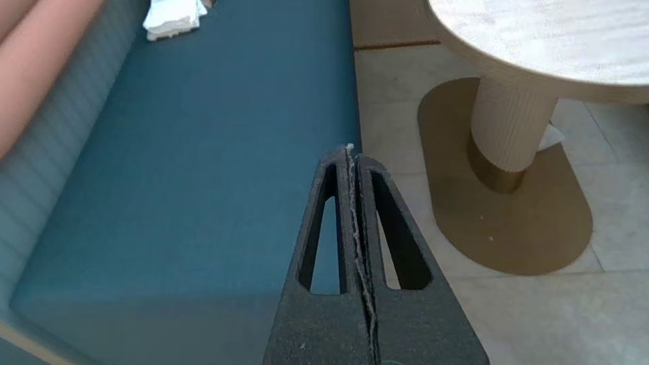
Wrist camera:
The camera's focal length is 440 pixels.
Question: what is distance of the spot at (631, 17) to the camera
Answer: 405 mm

Question: what is distance of the spot at (374, 76) to the camera
Answer: 1529 mm

Question: what is distance of the spot at (51, 263) to the camera
Answer: 589 mm

Question: what is distance of the spot at (566, 339) to the camera
Answer: 922 mm

Question: what is distance of the spot at (433, 101) to the camera
Answer: 1415 mm

Question: what is distance of the spot at (434, 49) to the camera
Answer: 1600 mm

Question: Tell me how far into the scene the spot at (185, 358) sits, measured from the camera.
Answer: 756 mm

Question: Estimate, in the real 3D scene, the distance from the spot at (433, 101) to the spot at (374, 76).
Answer: 236 mm

